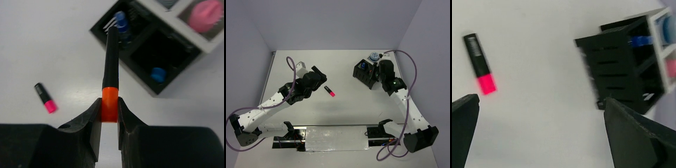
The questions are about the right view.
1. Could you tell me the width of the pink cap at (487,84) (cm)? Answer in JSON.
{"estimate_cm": 2.4}
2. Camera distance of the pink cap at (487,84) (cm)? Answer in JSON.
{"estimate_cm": 39.3}
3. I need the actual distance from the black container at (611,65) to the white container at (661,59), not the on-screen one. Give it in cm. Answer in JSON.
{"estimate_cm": 13.0}
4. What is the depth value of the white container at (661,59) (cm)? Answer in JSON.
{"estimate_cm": 52.2}
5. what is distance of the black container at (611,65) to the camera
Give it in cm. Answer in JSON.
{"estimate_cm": 48.7}
